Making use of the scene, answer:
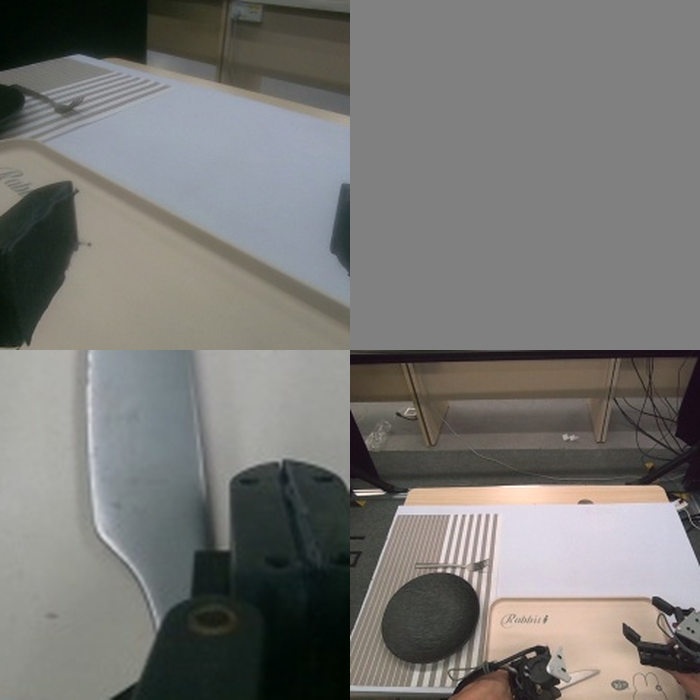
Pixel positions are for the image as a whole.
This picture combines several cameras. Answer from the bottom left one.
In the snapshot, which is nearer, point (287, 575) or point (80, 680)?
point (287, 575)

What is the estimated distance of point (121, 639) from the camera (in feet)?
0.399

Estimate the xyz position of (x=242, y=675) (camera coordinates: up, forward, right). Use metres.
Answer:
(-0.014, 0.062, 0.007)

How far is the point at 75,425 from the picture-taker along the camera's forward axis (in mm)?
124

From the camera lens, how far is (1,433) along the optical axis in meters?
0.124

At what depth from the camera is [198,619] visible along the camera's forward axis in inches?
2.81

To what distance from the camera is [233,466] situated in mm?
125

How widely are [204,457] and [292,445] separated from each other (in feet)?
0.059

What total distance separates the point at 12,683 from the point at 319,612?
0.217 ft

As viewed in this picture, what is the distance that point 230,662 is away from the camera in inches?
2.51

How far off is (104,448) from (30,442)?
0.046 feet

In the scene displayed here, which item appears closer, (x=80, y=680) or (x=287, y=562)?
(x=287, y=562)

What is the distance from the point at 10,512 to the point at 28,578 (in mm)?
13

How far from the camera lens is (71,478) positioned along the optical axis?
0.123 metres

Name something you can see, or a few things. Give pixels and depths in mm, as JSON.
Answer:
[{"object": "knife", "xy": [139, 398], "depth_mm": 125}]

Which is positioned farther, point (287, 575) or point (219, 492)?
point (219, 492)

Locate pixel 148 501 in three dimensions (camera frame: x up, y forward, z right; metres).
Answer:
(0.005, 0.123, -0.005)

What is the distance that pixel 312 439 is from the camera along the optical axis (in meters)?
0.126
